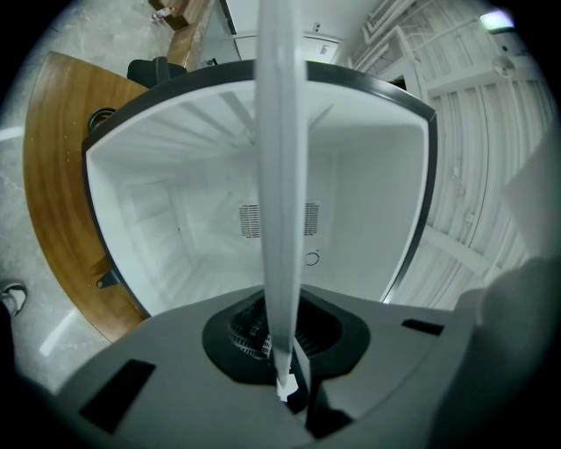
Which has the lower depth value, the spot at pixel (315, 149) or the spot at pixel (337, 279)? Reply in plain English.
Between the spot at pixel (315, 149) and the spot at pixel (337, 279), the one that comes first in depth is the spot at pixel (315, 149).
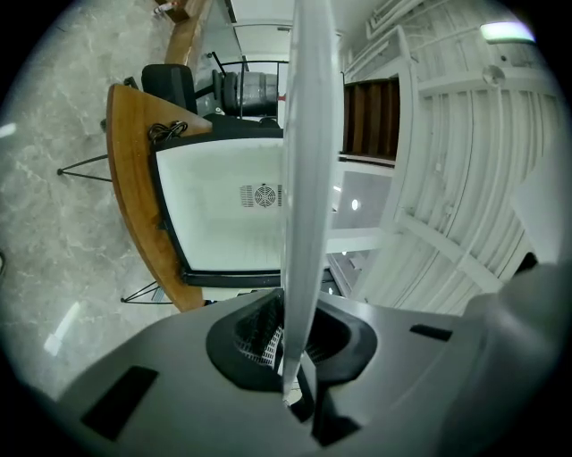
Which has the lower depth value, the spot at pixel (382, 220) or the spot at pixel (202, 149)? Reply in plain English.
Between the spot at pixel (382, 220) and the spot at pixel (202, 149), the one that comes first in depth is the spot at pixel (202, 149).
